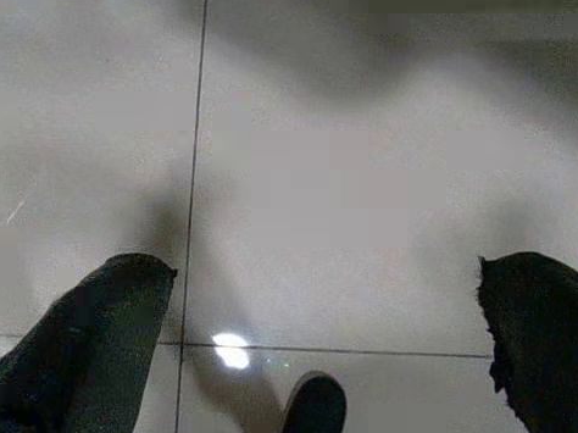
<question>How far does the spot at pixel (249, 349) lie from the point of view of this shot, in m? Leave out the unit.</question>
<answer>0.627</answer>
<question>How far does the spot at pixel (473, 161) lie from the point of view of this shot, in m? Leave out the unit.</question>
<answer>0.647</answer>
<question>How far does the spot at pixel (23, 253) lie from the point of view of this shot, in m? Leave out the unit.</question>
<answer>0.680</answer>
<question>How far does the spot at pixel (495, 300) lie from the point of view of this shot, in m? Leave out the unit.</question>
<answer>0.098</answer>
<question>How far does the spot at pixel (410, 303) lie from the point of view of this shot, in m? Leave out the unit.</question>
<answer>0.614</answer>
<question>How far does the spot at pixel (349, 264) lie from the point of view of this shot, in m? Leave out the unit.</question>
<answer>0.632</answer>
